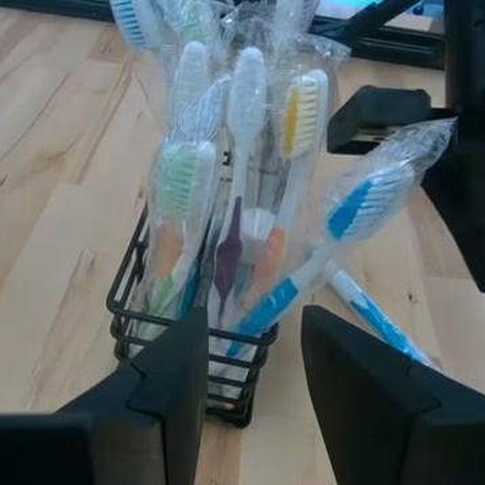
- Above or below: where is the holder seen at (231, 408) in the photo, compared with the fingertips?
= Below.
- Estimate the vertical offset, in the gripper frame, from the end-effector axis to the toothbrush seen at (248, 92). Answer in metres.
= 0.054 up
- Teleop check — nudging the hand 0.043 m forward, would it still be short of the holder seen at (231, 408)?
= Yes.
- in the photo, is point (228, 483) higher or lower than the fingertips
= Lower.
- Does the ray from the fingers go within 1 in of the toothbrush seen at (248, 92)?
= No.
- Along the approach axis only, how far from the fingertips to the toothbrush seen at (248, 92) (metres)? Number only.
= 0.065
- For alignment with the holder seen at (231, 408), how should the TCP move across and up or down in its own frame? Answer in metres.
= 0.004 left, 0.116 down
